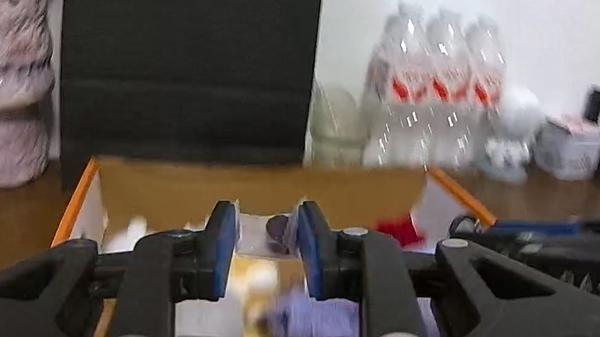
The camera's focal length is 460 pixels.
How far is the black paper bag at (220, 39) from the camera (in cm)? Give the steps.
Real span ≈ 25.0 cm
Endpoints: (62, 29), (315, 46)
Span in pixels = sqrt((315 - 62)^2 + (46 - 29)^2) = 254 px
Depth = focal length * real span / span in pixels = 460 * 25.0 / 254 = 45.3 cm
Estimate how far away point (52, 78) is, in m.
0.468
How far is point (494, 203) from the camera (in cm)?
53.9
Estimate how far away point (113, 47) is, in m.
0.426
